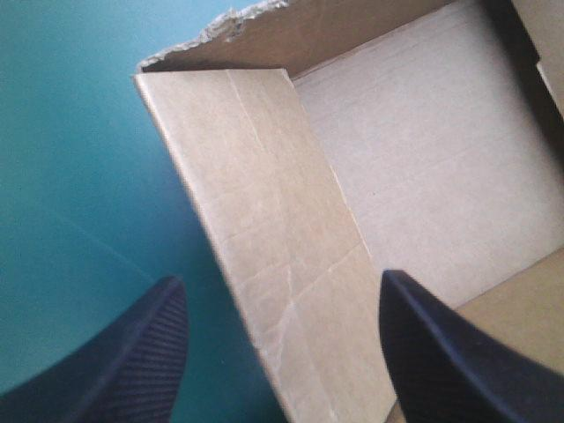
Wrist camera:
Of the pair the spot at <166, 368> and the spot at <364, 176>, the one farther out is the spot at <364, 176>.
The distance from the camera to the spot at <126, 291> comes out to 10.4 inches.
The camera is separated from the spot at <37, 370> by 10.1 inches.
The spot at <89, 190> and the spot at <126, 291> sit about 2.6 inches from each other.
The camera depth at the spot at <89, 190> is 10.5 inches.
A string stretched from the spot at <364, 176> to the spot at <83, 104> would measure 7.1 inches.
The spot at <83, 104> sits 10.5 inches from the camera.
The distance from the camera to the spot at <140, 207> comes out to 10.6 inches.
